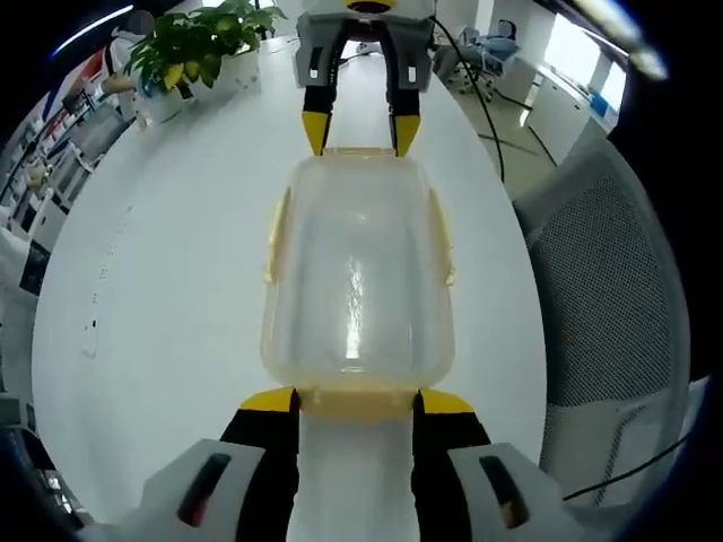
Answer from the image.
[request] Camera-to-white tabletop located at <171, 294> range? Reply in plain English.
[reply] 20.8 centimeters.
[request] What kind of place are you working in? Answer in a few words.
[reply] An office-like room
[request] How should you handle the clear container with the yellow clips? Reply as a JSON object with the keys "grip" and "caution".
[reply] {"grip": "Hold it gently at opposite ends, keeping it level", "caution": "Avoid squeezing hard, as the plastic may flex or slip"}
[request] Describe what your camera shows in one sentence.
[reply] Two grippers with yellow-tipped fingers are at opposite ends of a clear plastic container with yellowish clips above a white table, with green potted plants and chairs around it.
